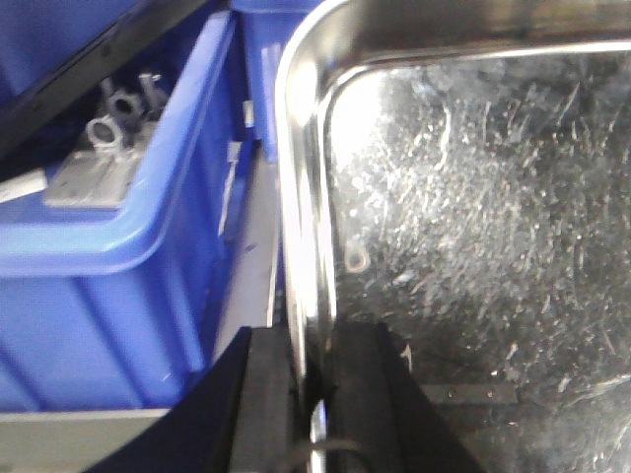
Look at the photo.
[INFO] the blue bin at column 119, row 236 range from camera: 9 in
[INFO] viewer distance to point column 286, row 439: 3 in
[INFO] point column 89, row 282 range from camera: 10 in
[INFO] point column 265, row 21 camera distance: 18 in
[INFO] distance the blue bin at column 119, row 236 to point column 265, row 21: 12 in
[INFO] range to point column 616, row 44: 7 in
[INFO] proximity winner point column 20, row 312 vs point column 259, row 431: Point column 259, row 431
